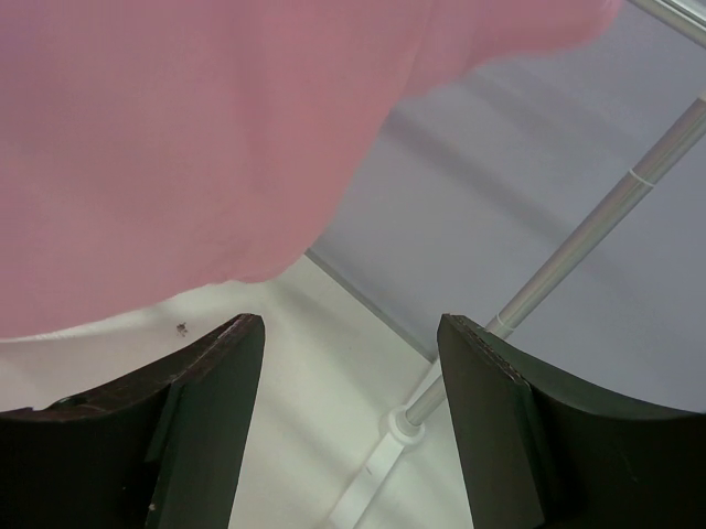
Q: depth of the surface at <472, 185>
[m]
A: 0.599
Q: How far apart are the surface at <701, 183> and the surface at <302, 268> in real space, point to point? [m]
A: 0.539
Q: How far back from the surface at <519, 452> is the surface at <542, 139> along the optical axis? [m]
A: 0.455
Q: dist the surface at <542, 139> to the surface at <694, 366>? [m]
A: 0.350
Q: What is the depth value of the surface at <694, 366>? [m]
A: 0.549
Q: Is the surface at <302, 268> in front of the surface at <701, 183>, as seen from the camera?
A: no
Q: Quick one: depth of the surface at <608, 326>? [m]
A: 0.585
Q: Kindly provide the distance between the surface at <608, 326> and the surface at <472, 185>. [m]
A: 0.266
